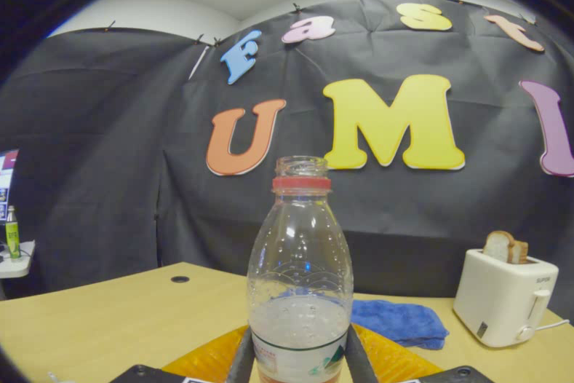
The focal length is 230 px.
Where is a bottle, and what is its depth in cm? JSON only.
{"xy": [300, 277], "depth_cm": 10.5}
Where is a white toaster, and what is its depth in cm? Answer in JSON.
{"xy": [491, 280], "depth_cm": 28.7}
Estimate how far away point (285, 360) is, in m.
0.105
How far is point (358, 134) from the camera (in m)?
0.519
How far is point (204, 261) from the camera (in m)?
0.762
